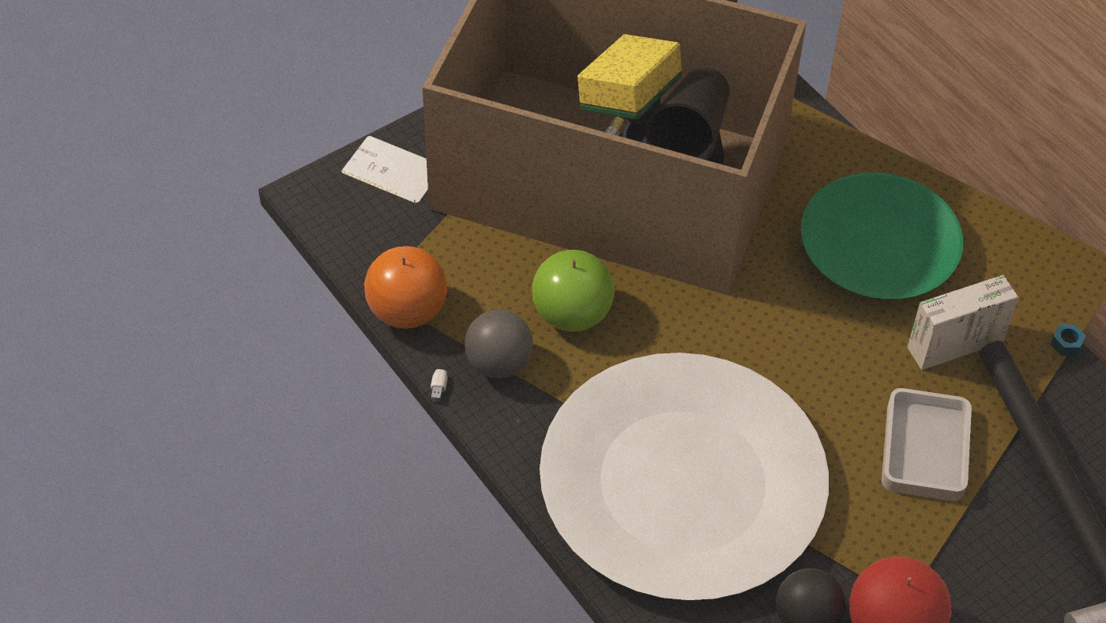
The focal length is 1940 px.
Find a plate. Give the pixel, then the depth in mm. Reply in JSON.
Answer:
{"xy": [684, 476], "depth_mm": 1690}

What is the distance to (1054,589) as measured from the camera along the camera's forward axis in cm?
163.7

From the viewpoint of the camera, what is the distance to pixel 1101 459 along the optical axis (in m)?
1.715

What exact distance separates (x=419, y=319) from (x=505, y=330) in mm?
89

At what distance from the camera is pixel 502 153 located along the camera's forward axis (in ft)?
5.790

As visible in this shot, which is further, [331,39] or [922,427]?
[331,39]

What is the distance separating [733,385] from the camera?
1734mm

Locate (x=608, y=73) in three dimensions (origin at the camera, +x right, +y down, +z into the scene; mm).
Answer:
(50, -214, 1753)

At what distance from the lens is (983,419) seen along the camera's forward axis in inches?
68.30

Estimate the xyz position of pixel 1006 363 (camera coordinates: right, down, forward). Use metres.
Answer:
(0.406, 0.046, 1.740)

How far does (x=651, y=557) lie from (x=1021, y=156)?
2.604 ft

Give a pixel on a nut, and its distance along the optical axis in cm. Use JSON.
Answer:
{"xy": [1070, 334], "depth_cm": 178.5}

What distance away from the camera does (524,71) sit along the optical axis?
1965 mm

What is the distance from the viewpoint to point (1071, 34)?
2.006 meters

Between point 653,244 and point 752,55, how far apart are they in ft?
0.685

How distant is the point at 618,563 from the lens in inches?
63.98

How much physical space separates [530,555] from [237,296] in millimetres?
586

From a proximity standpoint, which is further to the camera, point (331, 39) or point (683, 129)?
point (331, 39)

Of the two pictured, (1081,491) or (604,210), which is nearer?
(1081,491)
